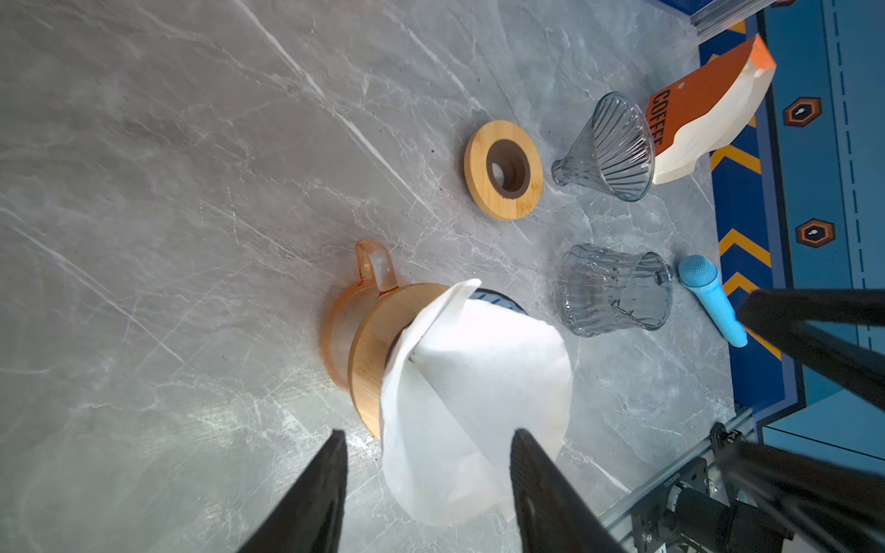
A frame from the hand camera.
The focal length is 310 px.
Q1. Is the claim 'the amber jug at [340, 335] is nearer the camera than the coffee filter at [478, 383]' true?
(a) yes
(b) no
A1. (b)

Q2. Trimming the picture from its left side, which would disappear sooner: the amber jug at [340, 335] or the coffee filter at [478, 383]?
(a) the amber jug
(b) the coffee filter
A2. (a)

Q3. If the robot exchanged the positions of the coffee filter at [478, 383] and the amber jug at [340, 335], would the coffee filter at [478, 383] appear on the left or right of the amber jug at [340, 335]?
(a) left
(b) right
A3. (a)

Q4. If a sonar at the camera pinged, whose echo would come back last, the amber jug at [340, 335] or the coffee filter at [478, 383]?
(a) the coffee filter
(b) the amber jug
A4. (b)

